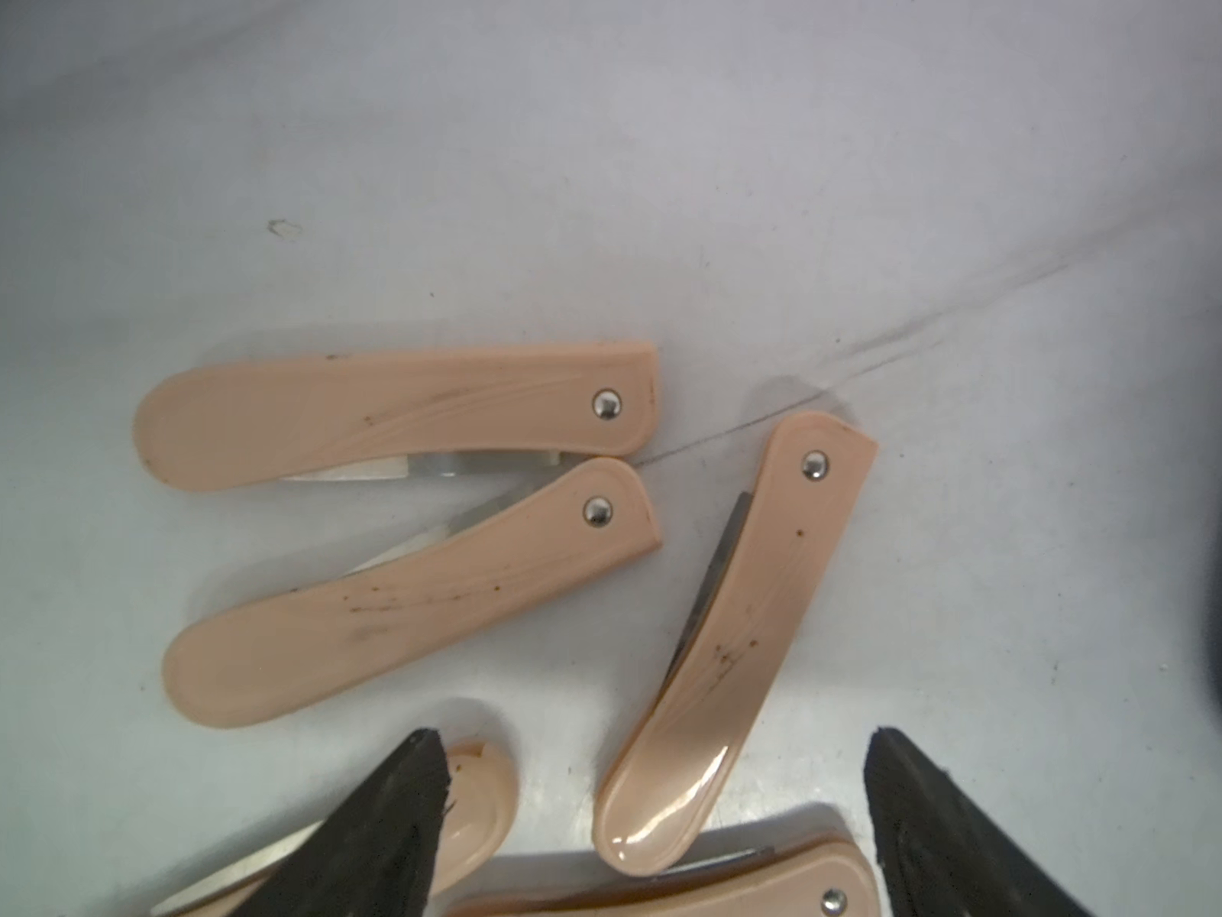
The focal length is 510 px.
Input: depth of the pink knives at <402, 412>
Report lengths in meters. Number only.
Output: 0.097
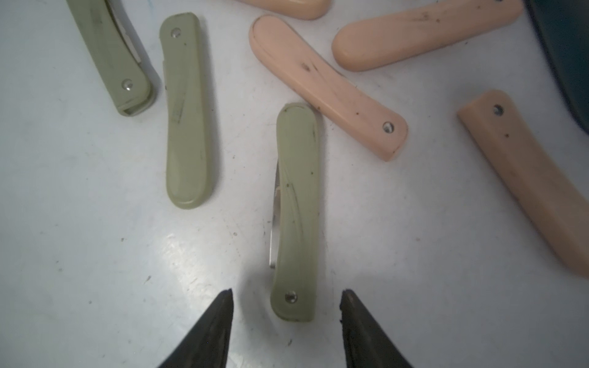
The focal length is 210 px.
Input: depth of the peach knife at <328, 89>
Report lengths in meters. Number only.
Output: 0.105
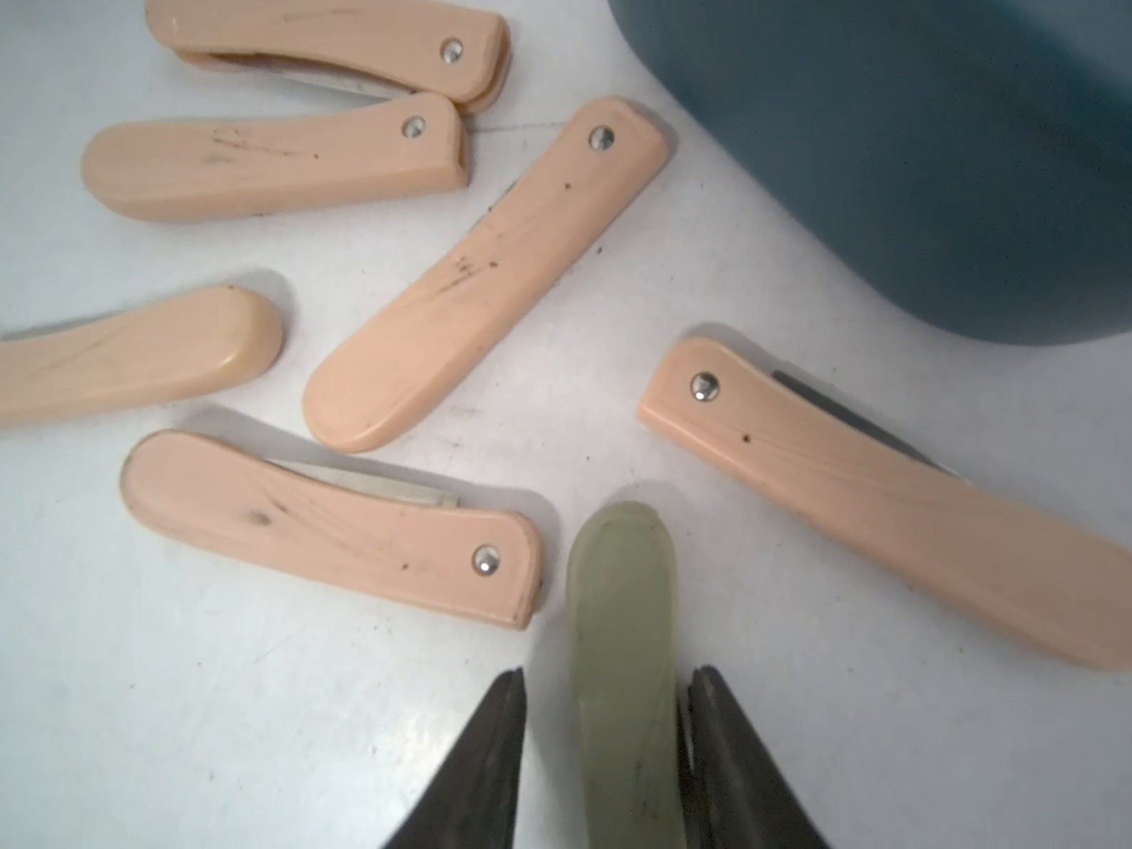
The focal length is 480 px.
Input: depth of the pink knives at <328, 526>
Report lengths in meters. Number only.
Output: 0.101
